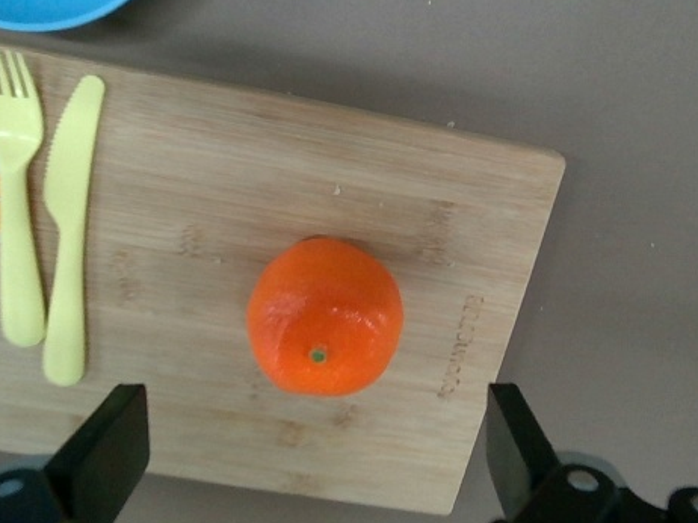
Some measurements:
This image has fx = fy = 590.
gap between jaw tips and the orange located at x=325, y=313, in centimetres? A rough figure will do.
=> around 9 cm
